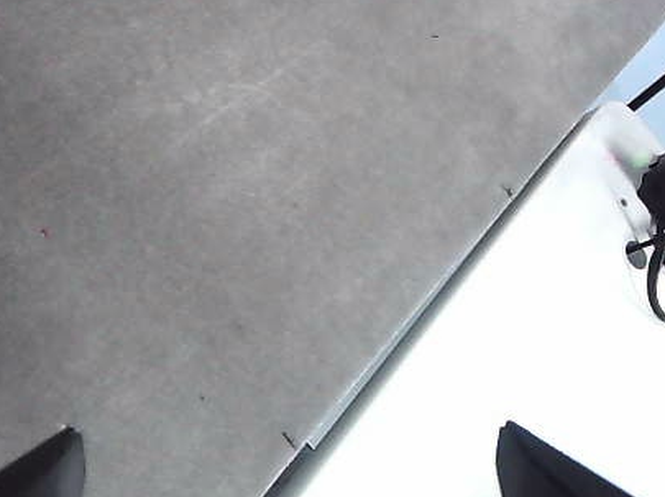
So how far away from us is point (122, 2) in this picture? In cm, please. Around 36.0 centimetres.
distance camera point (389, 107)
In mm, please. Around 434 millimetres.
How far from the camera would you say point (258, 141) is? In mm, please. Around 378 millimetres.
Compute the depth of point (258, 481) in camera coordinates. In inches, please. Around 12.7 inches.
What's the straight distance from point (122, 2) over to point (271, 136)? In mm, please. Around 96 millimetres.
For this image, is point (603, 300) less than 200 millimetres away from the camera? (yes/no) No.
